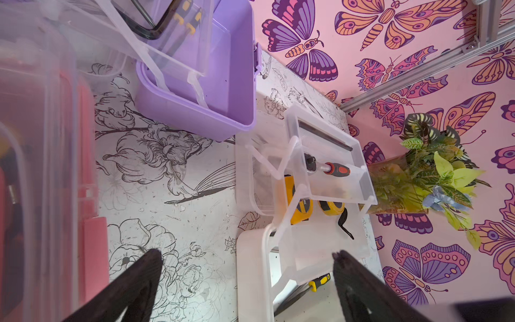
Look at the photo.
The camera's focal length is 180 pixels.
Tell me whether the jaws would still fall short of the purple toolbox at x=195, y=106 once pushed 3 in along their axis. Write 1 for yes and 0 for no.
1

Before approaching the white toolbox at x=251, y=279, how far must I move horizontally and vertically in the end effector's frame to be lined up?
0.1 in to the right; 6.0 in down.

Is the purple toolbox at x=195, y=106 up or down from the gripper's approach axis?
Up.

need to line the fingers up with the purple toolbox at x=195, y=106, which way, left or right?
Left.

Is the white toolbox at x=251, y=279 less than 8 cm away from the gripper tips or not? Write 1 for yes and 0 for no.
0

